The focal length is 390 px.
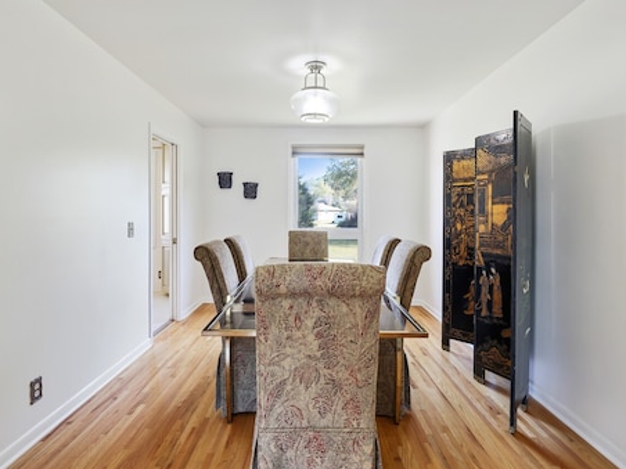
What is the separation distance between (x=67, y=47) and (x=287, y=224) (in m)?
3.30

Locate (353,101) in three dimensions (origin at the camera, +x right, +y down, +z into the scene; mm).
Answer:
(407, -1356, 3998)

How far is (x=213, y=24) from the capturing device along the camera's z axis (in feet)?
7.63

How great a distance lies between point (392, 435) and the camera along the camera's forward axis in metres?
2.19

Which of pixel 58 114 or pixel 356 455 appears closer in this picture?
pixel 356 455

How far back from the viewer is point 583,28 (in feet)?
7.15

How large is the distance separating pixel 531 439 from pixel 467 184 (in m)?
1.86

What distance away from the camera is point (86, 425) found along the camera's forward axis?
7.35 feet

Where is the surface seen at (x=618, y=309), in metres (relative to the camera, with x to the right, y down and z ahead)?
(1.48, 0.36, 1.98)

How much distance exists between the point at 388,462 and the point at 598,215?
1.65m

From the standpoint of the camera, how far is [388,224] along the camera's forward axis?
526 cm

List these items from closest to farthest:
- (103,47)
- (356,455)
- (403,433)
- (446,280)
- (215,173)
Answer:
1. (356,455)
2. (403,433)
3. (103,47)
4. (446,280)
5. (215,173)

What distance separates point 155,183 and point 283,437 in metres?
5.25

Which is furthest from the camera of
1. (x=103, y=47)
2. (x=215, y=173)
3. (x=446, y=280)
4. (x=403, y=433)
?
(x=215, y=173)

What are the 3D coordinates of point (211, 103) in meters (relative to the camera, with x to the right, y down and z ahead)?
(-1.06, -1.37, 4.02)

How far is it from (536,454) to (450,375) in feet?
3.21

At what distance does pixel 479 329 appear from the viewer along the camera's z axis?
283cm

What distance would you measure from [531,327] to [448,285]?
0.88 meters

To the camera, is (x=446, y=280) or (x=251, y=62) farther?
(x=446, y=280)

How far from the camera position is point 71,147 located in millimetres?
2364

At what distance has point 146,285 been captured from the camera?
11.5 ft

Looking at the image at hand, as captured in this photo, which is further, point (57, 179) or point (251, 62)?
point (251, 62)

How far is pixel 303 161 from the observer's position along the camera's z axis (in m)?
5.31
